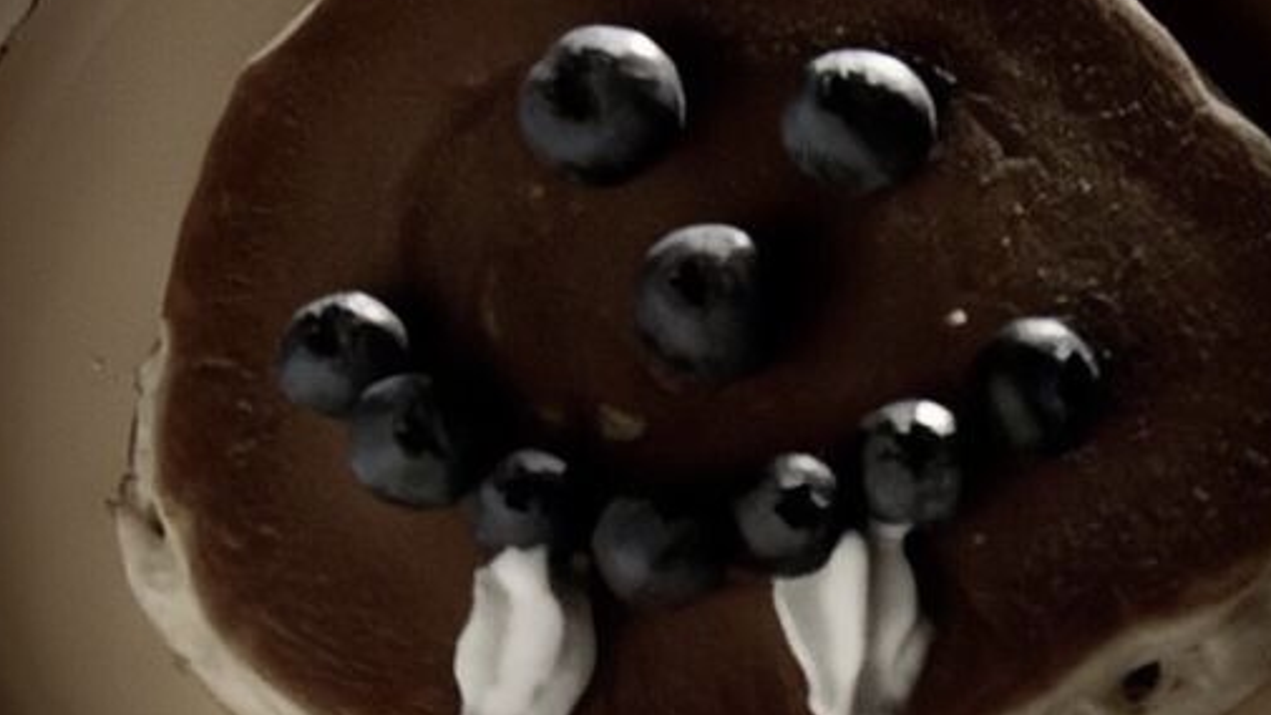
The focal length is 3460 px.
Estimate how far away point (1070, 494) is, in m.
0.313
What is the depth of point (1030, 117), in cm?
31.8
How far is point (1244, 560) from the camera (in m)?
0.312
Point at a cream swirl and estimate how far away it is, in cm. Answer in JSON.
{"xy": [856, 635], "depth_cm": 30.5}
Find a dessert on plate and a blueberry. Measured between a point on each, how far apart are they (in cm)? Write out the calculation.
Dessert on plate: pixel (743, 401), depth: about 31.5 cm
Blueberry: pixel (602, 104), depth: about 30.8 cm
Gap in the image plane: about 2.9 cm
Depth gap = 31.5 - 30.8 = 0.7 cm
Distance = sqrt(gap in the image plane^2 + depth gap^2) = sqrt(2.9^2 + 0.7^2) = 3.0 cm
